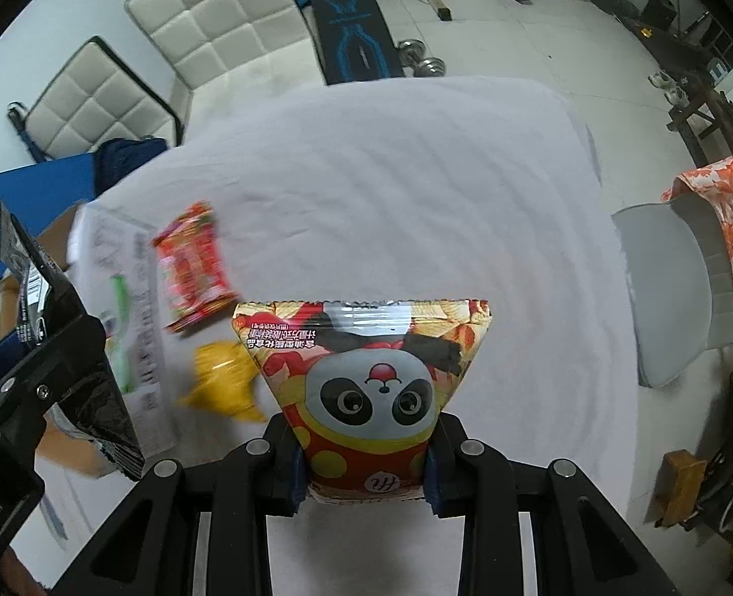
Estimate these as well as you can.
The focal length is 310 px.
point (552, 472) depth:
6.0 cm
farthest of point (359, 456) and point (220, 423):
point (220, 423)
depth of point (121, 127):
62.2 cm
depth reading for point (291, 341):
9.1 cm
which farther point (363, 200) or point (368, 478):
point (363, 200)
